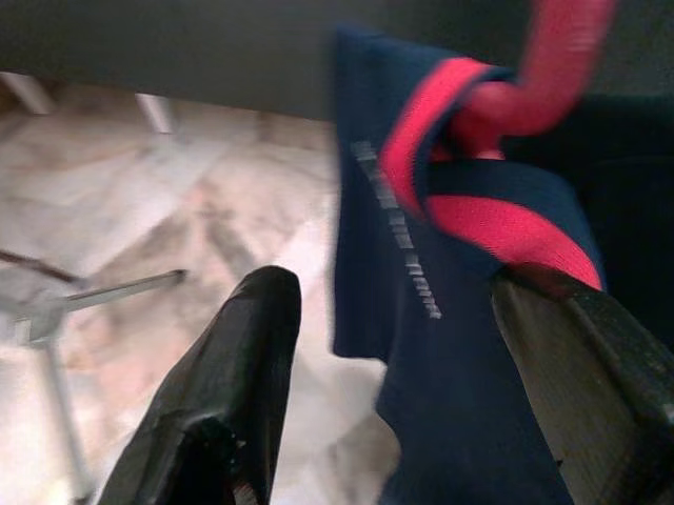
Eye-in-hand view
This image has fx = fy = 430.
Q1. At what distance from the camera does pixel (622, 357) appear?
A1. around 6.2 cm

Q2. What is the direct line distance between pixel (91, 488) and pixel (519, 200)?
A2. around 92.1 cm

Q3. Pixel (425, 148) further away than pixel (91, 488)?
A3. no

